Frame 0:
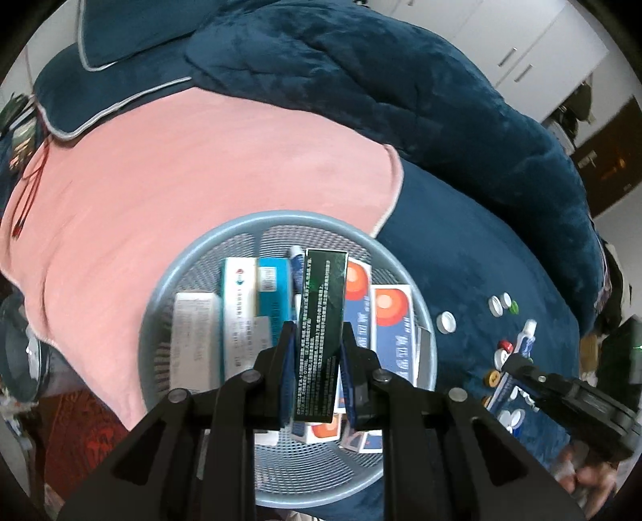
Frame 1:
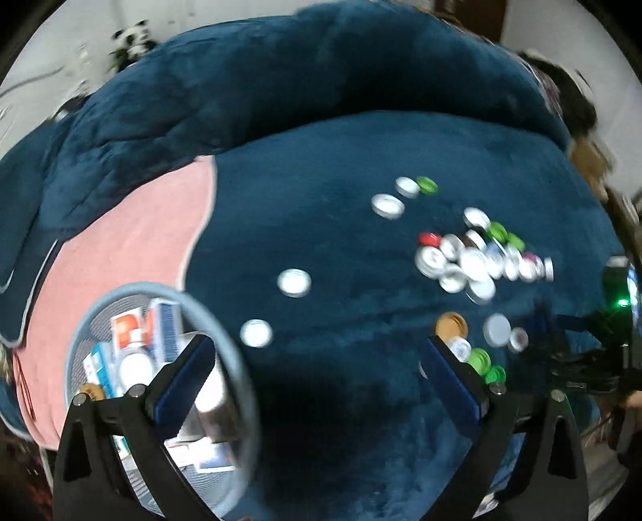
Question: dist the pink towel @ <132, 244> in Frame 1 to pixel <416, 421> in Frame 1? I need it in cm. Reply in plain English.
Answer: Close to 48.4 centimeters.

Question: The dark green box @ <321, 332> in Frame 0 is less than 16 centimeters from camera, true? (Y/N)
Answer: Y

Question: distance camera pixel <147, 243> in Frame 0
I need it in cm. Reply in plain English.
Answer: It's about 22.5 centimeters away.

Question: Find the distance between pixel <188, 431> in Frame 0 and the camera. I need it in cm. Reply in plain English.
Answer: Its depth is about 5.3 centimeters.

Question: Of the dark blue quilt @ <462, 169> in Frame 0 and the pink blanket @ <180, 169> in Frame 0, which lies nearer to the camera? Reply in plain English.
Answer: The closer one is the pink blanket.

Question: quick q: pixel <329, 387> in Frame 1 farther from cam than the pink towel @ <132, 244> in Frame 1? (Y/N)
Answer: N

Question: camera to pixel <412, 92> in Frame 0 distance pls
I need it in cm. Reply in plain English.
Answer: The depth is 38.1 centimeters.

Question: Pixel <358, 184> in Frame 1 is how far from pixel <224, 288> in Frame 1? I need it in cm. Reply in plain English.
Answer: Around 24.7 centimeters.

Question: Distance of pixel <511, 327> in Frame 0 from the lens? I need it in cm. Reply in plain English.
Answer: The depth is 38.4 centimeters.

